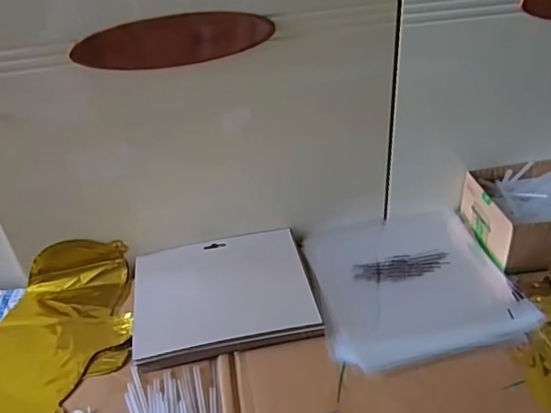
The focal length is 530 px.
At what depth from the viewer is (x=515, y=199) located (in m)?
0.636

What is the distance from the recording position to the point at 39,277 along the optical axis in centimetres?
65.6

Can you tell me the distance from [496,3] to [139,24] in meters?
0.381

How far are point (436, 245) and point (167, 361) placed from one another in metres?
0.349

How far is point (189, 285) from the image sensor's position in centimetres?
61.6

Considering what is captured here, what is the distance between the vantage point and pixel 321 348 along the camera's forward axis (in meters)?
0.543

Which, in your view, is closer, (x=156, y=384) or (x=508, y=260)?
(x=156, y=384)

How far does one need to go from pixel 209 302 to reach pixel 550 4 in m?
0.492

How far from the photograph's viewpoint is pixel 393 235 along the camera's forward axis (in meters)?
0.688

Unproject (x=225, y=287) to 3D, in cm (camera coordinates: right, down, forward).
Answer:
(-5.7, 9.3, 61.4)

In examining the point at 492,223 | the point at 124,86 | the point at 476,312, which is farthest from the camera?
the point at 124,86

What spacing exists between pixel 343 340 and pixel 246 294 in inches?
4.80

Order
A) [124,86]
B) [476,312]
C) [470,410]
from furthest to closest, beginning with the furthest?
[124,86] > [476,312] > [470,410]

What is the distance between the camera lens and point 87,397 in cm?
52.1

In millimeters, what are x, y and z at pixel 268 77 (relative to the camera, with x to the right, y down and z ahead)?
(-11, -214, 882)

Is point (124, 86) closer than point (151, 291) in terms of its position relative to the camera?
No

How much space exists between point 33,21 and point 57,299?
0.706 meters

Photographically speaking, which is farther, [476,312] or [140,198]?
[140,198]

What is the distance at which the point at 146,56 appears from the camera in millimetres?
536

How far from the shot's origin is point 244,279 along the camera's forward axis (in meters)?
0.620

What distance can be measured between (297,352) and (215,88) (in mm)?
508

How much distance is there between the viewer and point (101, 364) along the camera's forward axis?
555 mm

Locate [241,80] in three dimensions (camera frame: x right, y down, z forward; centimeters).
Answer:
(-5.6, -21.0, 88.8)
